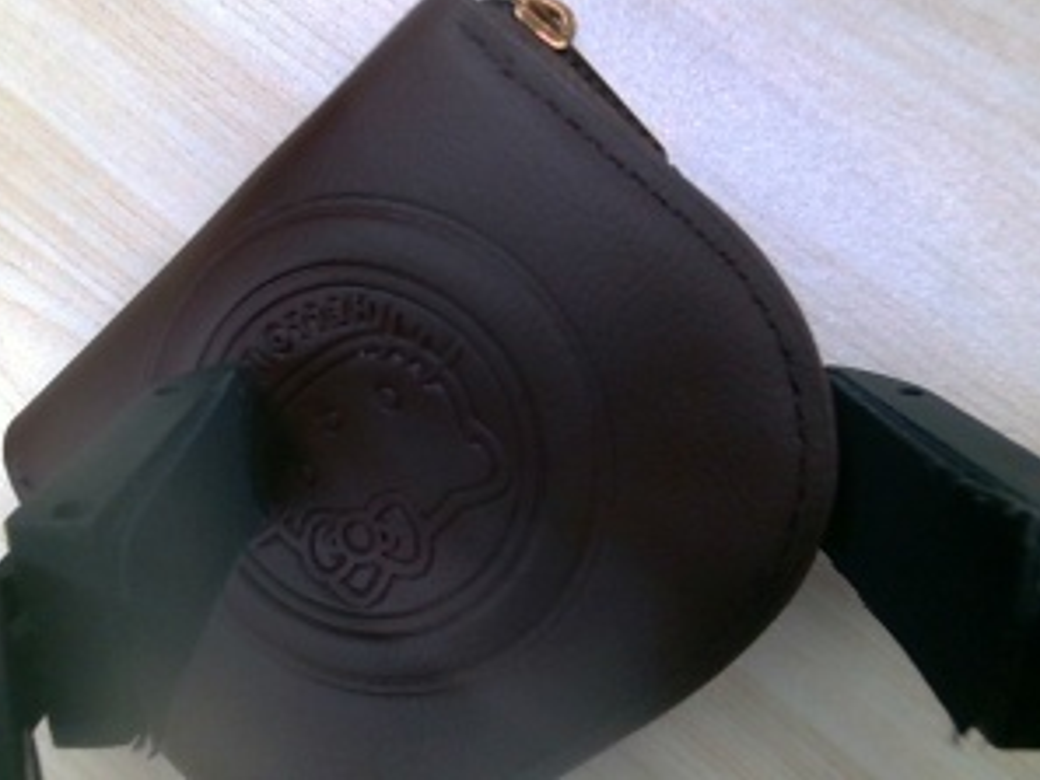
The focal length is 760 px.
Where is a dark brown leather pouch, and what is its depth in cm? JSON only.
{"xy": [505, 320], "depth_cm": 8.8}
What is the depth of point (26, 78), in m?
0.136
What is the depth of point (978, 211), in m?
0.103
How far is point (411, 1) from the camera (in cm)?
11.8
